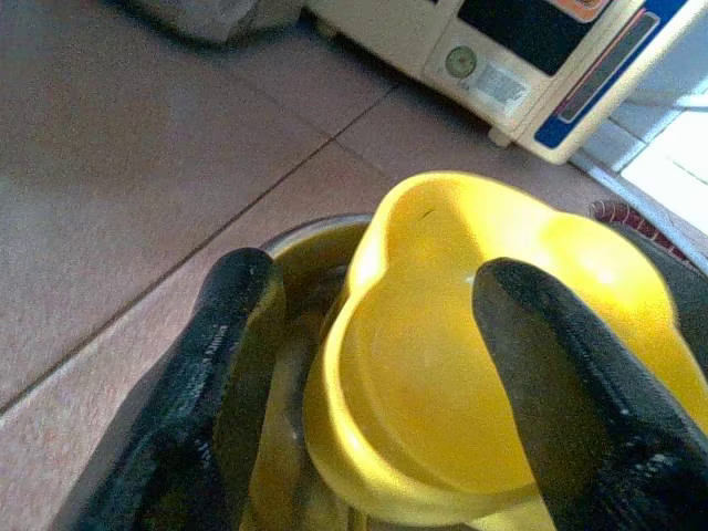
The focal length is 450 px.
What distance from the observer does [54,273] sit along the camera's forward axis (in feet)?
0.41

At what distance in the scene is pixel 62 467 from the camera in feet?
0.32

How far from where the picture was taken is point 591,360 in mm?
66

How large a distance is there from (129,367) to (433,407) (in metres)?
0.08

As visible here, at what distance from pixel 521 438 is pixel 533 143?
0.852ft

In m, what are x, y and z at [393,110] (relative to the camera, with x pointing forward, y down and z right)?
(0.298, -0.104, 0.024)

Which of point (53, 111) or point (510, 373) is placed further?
point (53, 111)

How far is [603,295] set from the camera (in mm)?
164

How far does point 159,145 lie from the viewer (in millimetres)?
179

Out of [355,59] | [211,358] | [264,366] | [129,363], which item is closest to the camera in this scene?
[211,358]

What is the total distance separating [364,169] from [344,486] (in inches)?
6.75

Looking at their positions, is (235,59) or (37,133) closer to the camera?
(37,133)

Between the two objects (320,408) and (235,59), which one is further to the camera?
(235,59)

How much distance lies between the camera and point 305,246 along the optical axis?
143 millimetres

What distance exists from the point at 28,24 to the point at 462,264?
209 mm

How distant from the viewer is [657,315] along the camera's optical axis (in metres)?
0.15

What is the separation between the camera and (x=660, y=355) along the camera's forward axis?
0.14 metres

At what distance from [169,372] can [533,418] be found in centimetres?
6.3

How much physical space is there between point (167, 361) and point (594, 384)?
0.205ft

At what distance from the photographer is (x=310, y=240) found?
0.14m

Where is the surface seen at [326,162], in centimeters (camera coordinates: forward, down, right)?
(22.6, -5.2, -1.5)

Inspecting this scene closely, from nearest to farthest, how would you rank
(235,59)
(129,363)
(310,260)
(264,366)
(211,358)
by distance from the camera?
(211,358) < (264,366) < (129,363) < (310,260) < (235,59)

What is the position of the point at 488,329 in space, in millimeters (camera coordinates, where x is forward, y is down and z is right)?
(103, 15, 30)
